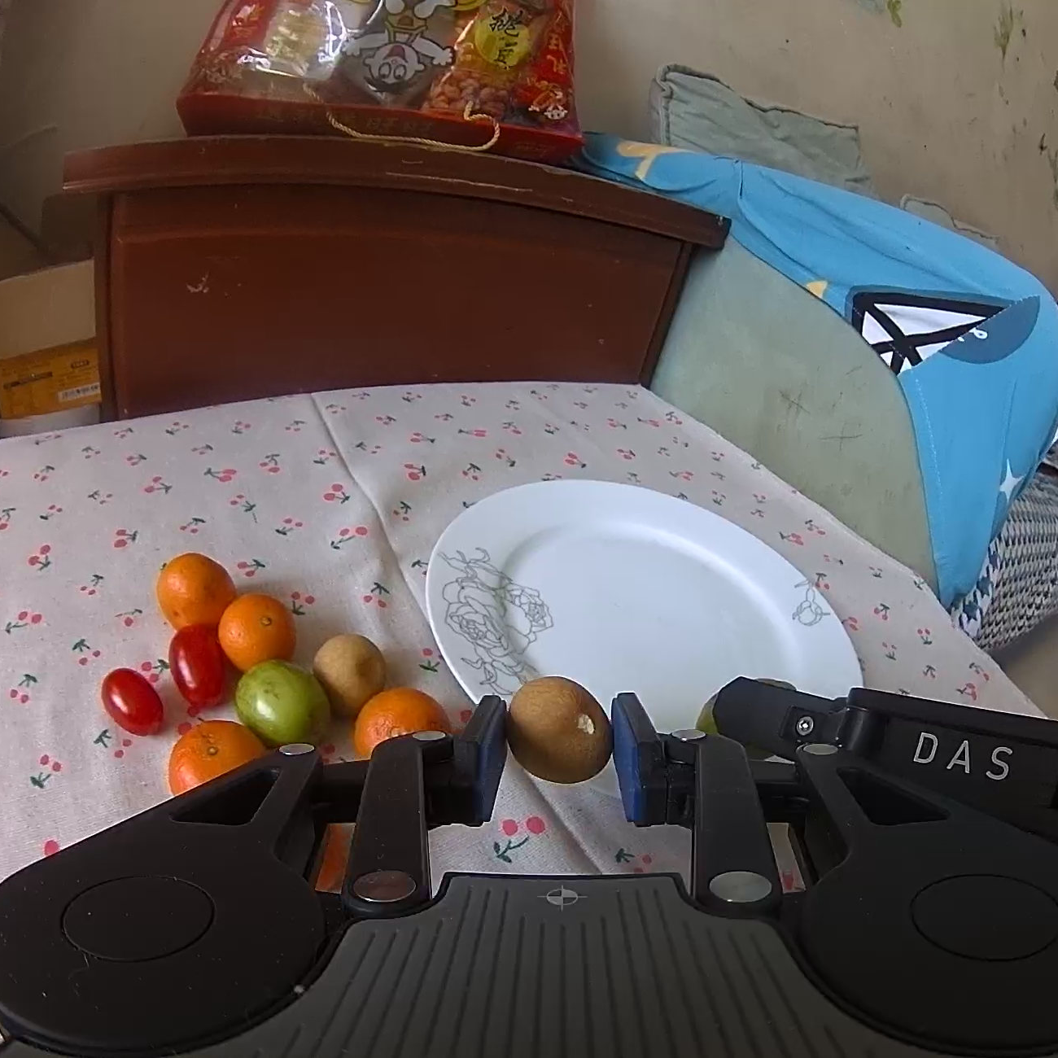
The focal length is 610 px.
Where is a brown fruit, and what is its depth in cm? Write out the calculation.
Pixel: (561, 736)
Edge pixels: (559, 677), (559, 782)
Apparent size = 782 - 677 = 105 px
Actual size ~ 2.6 cm
Distance = focal length * actual size / apparent size = 610 * 2.6 / 105 = 15.1 cm
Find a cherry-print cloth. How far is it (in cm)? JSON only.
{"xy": [325, 501], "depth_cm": 28.6}
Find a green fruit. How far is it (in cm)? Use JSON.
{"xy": [280, 699], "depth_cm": 16.8}
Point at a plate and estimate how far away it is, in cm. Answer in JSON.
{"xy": [605, 585], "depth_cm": 28.6}
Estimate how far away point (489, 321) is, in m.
0.42
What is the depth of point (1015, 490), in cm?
30.8
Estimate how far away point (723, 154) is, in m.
0.59
